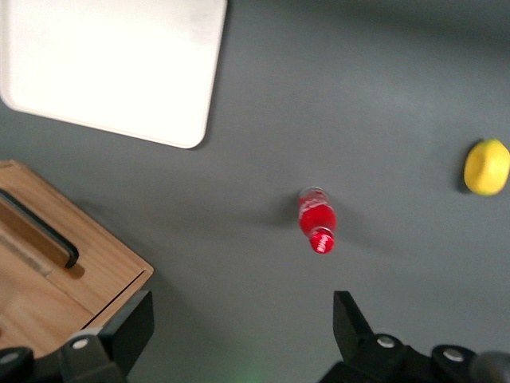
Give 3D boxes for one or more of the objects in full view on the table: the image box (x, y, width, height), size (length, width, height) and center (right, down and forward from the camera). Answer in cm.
red bottle: [298, 187, 38, 67], [4.8, 4.1, 19.0], [8.9, 3.0, 44.9] cm

